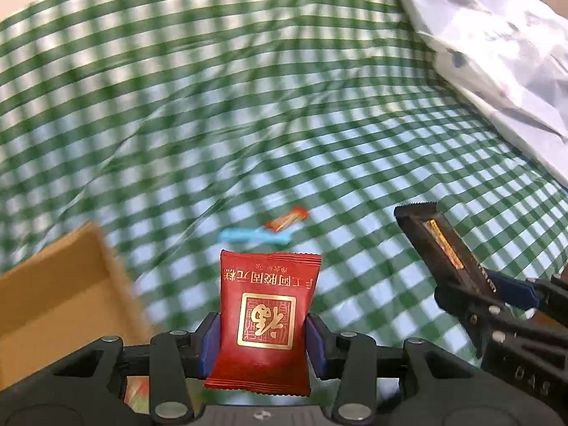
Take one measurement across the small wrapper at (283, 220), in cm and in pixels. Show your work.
Real size ≈ 7.6 cm
Endpoints: (267, 229), (307, 209)
Apparent size = √((307 - 267)² + (229 - 209)²) = 45 px
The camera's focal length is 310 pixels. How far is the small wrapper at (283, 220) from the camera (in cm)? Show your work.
Depth = focal length × real size / apparent size = 310 × 7.6 / 45 = 52.4 cm
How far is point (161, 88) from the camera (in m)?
0.520
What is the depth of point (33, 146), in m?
0.465
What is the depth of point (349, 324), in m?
0.385
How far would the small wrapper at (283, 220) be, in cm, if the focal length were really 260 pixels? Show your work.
Depth = focal length × real size / apparent size = 260 × 7.6 / 45 = 43.9 cm
